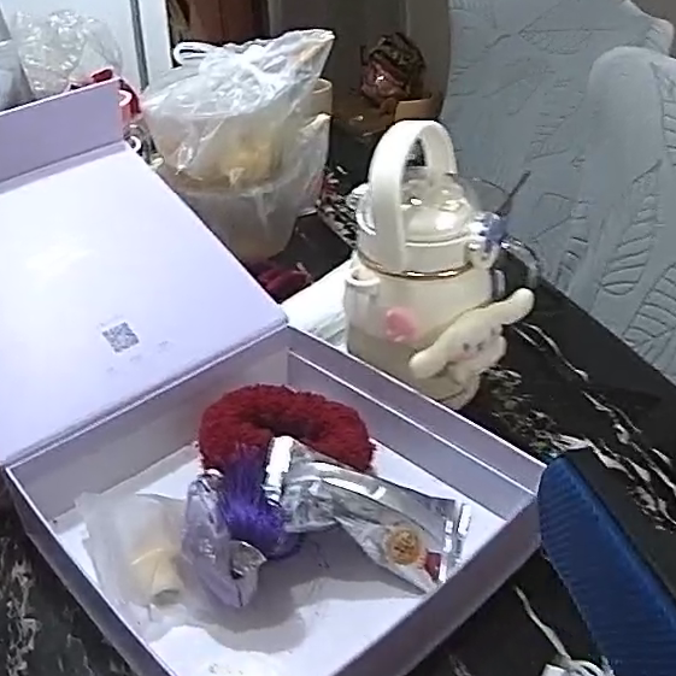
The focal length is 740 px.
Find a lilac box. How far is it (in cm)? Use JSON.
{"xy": [83, 316], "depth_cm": 48.4}
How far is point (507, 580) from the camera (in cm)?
36.0
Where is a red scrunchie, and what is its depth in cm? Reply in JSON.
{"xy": [237, 430], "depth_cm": 42.6}
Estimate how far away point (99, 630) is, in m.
0.358
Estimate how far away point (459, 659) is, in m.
0.320
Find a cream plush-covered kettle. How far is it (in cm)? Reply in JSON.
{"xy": [424, 316], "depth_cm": 43.4}
